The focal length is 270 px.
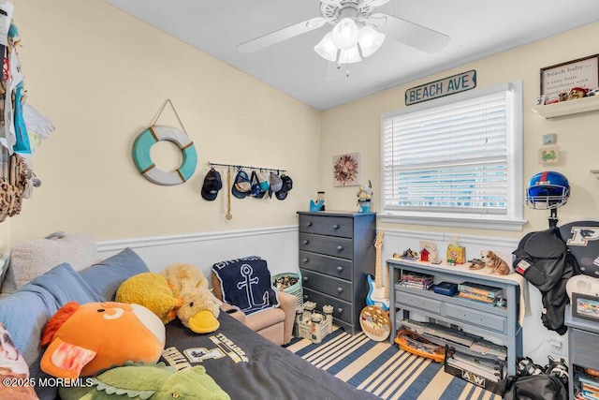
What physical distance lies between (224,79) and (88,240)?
5.60 ft

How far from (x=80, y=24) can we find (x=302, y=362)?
2417mm

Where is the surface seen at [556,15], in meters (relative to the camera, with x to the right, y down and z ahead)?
(1.62, -1.16, 1.69)

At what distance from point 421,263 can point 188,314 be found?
6.04ft

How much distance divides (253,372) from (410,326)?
1.78m

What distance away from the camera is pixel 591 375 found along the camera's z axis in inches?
61.4

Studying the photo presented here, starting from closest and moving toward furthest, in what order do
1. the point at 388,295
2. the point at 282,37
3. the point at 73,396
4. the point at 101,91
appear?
1. the point at 73,396
2. the point at 282,37
3. the point at 101,91
4. the point at 388,295

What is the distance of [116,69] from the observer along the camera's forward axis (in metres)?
1.89

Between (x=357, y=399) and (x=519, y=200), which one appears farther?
(x=519, y=200)

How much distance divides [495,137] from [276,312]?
2285mm

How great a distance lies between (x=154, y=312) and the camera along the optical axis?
1383mm

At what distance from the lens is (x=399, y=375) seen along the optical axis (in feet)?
6.72

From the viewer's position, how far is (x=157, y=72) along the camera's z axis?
6.84ft

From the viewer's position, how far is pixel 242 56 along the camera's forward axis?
2344mm

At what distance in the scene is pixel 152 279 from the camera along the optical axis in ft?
4.84

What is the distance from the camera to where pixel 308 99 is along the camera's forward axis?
3146 mm

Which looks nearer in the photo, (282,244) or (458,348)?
(458,348)

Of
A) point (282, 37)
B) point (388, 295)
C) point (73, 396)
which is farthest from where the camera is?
point (388, 295)

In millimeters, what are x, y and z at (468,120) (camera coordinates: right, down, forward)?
(1438, -677, 2279)

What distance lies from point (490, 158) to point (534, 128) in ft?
1.07

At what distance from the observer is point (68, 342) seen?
0.89 m

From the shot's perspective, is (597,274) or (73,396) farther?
(597,274)

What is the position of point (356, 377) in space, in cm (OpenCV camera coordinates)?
(43, 133, 202)
